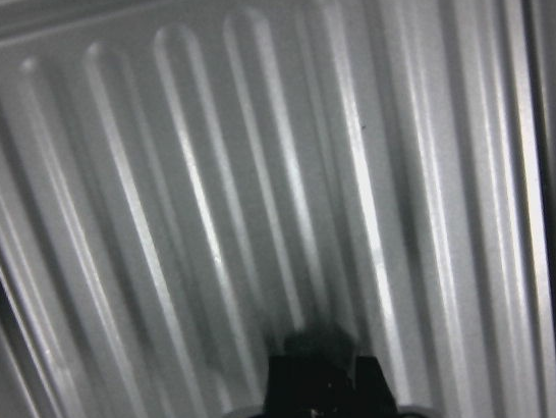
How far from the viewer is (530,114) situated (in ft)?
0.455

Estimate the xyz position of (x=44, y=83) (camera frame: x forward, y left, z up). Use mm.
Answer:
(139, 68, 36)

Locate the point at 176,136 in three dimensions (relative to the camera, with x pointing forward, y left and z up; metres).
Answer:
(0.142, 0.030, 0.022)

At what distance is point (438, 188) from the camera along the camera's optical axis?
144mm

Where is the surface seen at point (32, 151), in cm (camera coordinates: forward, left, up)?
(14.4, 7.4, 1.7)

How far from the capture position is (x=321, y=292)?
15.3 cm

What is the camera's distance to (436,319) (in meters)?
0.154

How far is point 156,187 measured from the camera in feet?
0.478

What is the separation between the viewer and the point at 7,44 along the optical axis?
0.449 feet

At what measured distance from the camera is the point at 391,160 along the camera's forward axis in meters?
0.143

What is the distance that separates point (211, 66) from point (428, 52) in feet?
0.204

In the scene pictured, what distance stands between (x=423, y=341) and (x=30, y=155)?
0.137m

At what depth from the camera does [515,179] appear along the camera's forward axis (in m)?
0.143

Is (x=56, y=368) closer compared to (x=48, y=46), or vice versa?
(x=48, y=46)

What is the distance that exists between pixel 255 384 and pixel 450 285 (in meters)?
0.073

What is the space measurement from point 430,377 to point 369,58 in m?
0.106

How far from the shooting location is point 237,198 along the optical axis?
0.146 metres

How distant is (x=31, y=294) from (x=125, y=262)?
0.033 meters

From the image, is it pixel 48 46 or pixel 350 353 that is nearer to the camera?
pixel 48 46

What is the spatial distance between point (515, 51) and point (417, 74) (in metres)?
0.029
